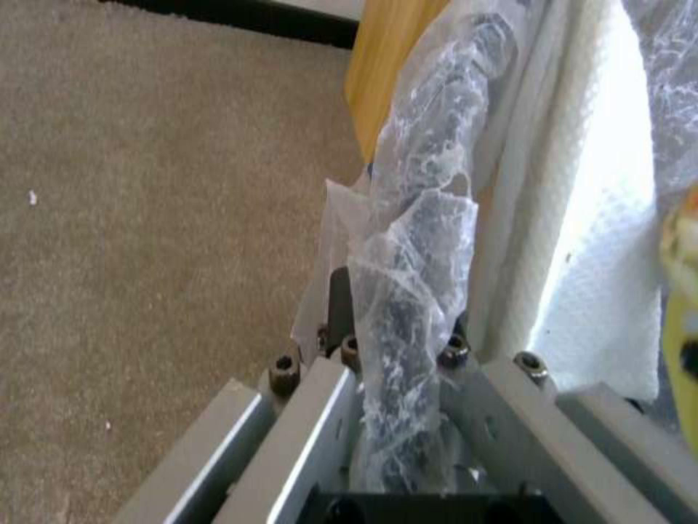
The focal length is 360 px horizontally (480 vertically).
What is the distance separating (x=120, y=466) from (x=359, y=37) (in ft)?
1.881

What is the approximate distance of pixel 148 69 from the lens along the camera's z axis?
19.24 inches

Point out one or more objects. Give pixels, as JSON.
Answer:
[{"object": "clear wrinkled liner", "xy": [414, 239]}]

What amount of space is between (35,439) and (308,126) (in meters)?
0.409

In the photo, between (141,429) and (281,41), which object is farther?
(281,41)

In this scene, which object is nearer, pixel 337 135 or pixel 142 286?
pixel 142 286

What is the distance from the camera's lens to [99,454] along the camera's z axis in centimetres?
25.6

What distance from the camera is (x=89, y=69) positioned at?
1.495 ft

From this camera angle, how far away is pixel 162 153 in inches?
16.50

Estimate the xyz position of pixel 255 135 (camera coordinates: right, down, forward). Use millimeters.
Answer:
(-125, -133, 484)

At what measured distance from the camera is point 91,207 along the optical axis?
35.8cm

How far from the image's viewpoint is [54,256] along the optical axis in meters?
0.321

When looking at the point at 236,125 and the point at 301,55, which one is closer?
the point at 236,125

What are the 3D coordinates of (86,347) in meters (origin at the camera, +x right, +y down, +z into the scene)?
(-0.214, 0.051, 0.290)

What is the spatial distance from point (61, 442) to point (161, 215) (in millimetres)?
182

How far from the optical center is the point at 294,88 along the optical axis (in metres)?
0.571

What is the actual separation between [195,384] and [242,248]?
0.406ft

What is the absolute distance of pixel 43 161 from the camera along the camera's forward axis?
37.0 cm
